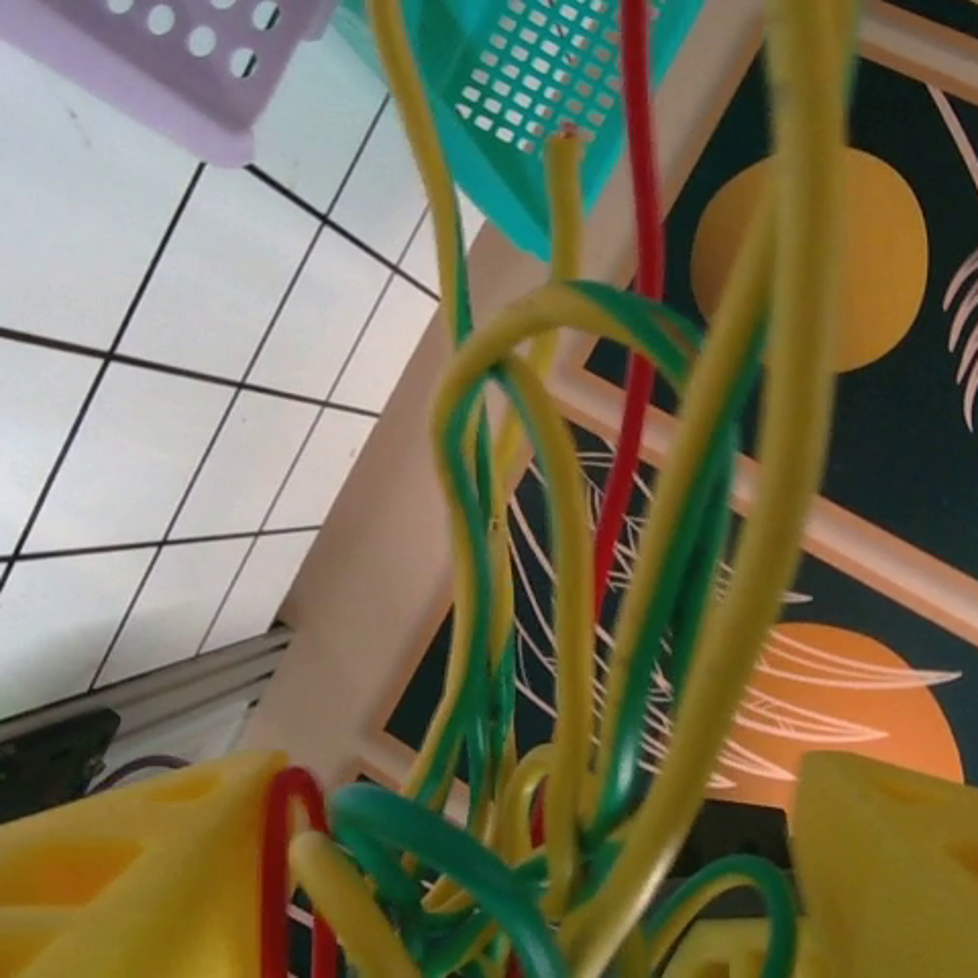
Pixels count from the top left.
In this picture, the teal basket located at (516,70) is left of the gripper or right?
left

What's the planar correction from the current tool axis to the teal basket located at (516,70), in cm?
1.3 centimetres left; 8.5 centimetres up

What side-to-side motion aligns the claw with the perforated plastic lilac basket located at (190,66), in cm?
10.2 centimetres left

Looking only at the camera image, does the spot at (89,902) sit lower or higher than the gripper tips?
lower

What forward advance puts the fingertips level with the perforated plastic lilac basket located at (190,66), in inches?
7.6 inches

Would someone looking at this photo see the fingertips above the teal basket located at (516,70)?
no

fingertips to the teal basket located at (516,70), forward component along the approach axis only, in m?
0.441 metres

